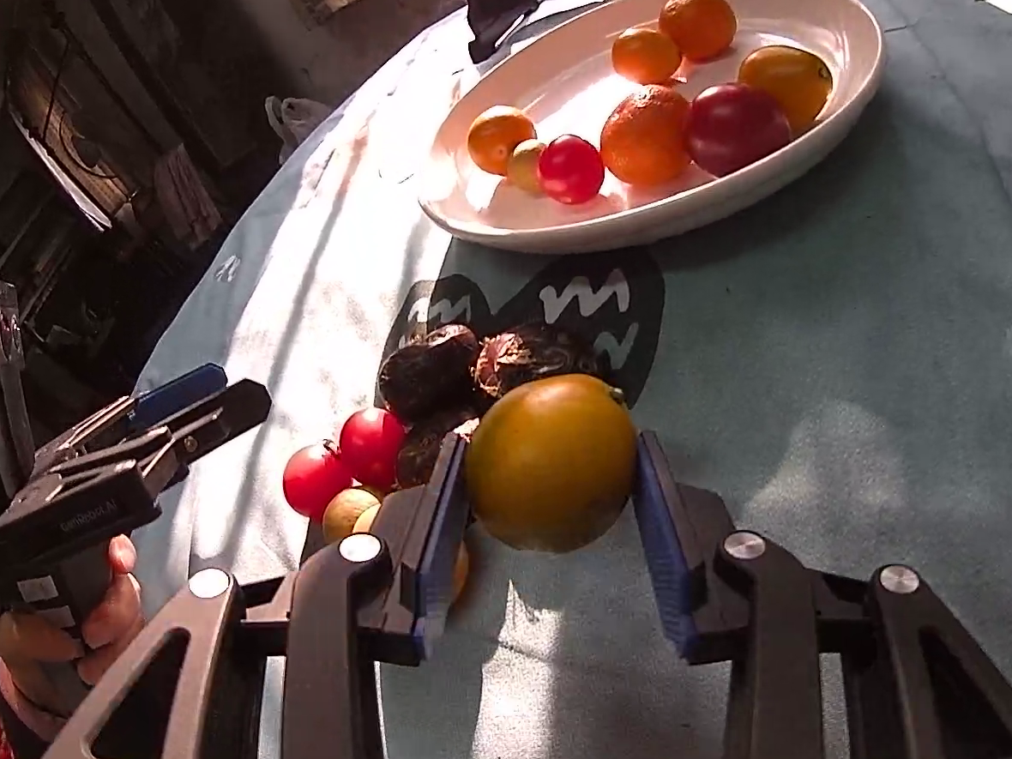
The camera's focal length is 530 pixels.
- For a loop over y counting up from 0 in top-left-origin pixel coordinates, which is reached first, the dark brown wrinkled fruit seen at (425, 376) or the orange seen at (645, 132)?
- the orange
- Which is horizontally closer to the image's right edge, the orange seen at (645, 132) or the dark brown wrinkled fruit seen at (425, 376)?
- the orange
